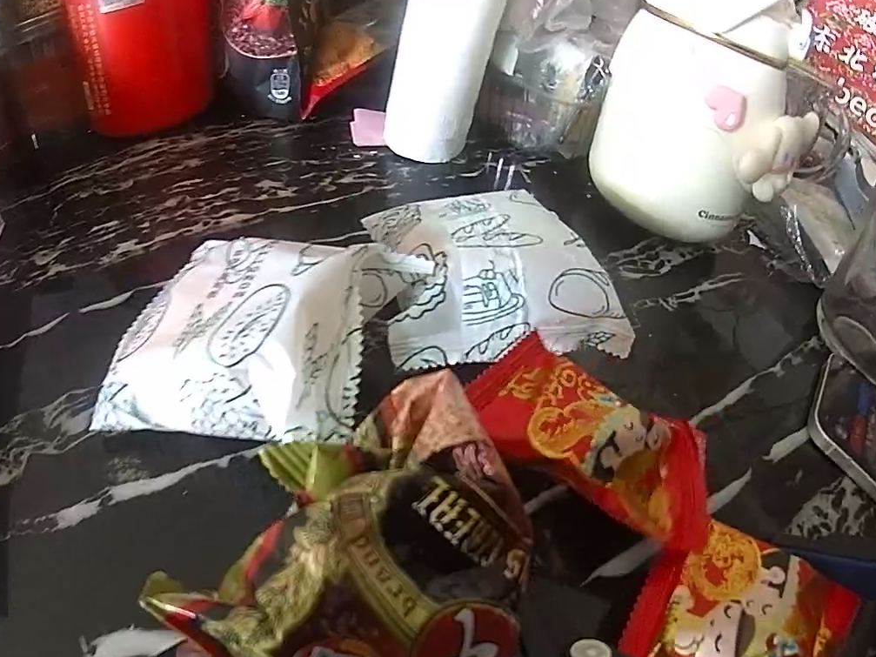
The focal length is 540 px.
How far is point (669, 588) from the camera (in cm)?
12.3
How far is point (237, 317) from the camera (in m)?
0.140
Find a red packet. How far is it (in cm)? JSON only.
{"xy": [737, 602], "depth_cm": 11.6}
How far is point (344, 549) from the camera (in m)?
0.065
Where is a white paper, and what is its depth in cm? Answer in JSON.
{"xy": [248, 347], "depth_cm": 13.3}
